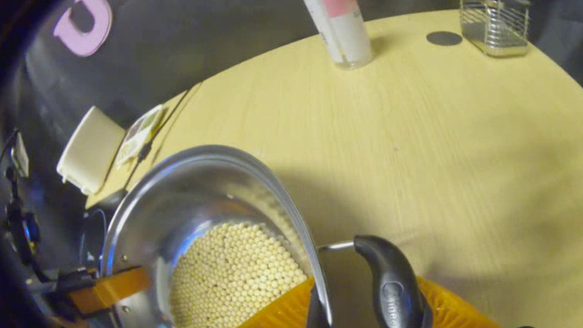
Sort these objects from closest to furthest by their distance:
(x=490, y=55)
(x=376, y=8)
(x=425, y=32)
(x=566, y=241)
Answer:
(x=566, y=241), (x=490, y=55), (x=425, y=32), (x=376, y=8)

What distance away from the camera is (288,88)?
0.343 metres

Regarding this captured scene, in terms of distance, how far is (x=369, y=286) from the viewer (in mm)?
154

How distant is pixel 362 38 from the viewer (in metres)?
0.275

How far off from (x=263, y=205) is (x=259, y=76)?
0.296 metres

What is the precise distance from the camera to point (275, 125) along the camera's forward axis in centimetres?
30.6

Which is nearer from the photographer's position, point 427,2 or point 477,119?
point 477,119

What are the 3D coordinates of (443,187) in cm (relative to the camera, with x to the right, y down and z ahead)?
(12.0, 2.1, 16.7)

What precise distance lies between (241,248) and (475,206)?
0.206 m

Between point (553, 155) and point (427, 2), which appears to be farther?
point (427, 2)

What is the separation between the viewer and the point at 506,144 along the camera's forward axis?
6.13 inches

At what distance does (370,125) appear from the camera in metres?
0.238

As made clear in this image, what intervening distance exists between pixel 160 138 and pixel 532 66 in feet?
2.122

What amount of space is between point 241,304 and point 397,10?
55.1 cm

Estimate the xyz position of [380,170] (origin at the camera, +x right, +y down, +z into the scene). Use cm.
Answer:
(7.7, 0.6, 20.4)

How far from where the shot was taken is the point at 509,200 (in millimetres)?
133

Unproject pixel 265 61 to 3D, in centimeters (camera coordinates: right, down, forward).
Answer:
(-6.2, -21.8, 43.8)

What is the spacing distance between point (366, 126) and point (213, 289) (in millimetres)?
241

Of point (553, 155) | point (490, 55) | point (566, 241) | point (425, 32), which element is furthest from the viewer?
point (425, 32)

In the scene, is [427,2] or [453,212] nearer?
[453,212]

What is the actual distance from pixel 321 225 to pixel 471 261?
12.6 centimetres

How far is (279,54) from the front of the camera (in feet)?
1.428

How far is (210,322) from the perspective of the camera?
18.5 centimetres
